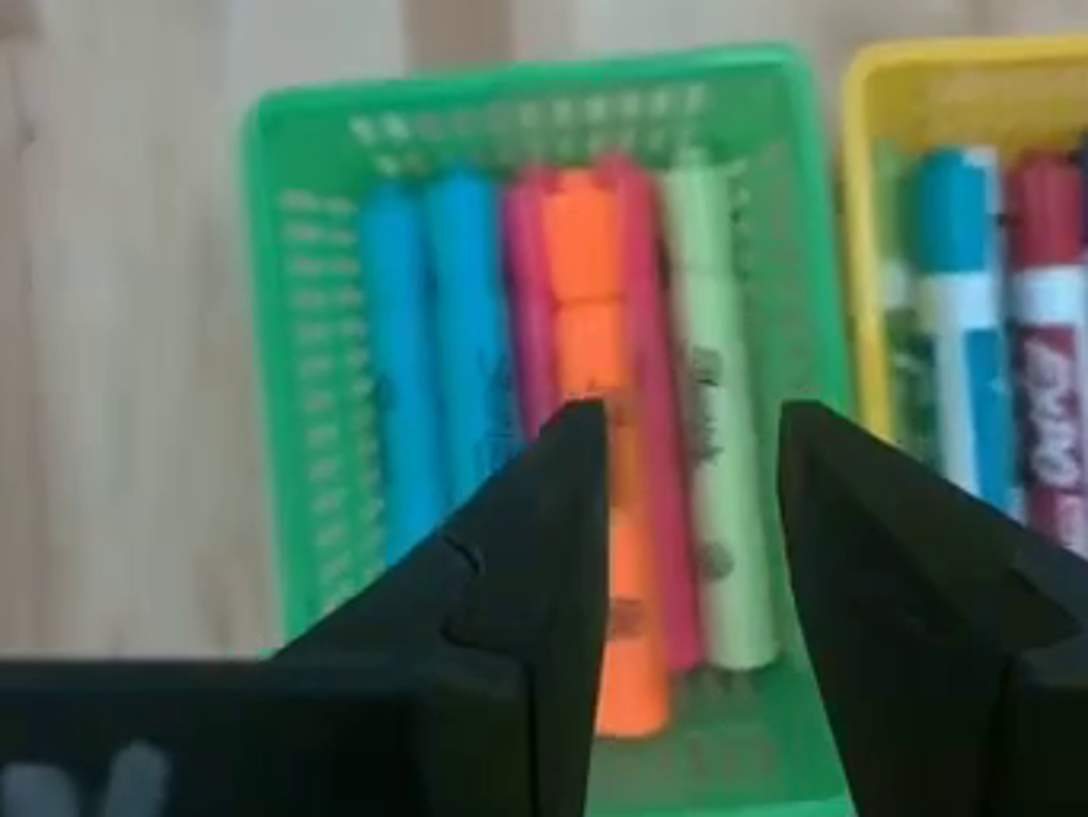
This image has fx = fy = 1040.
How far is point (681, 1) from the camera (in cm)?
26.2
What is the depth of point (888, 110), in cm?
21.6
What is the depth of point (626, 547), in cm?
22.2
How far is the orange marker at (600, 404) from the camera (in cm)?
22.2
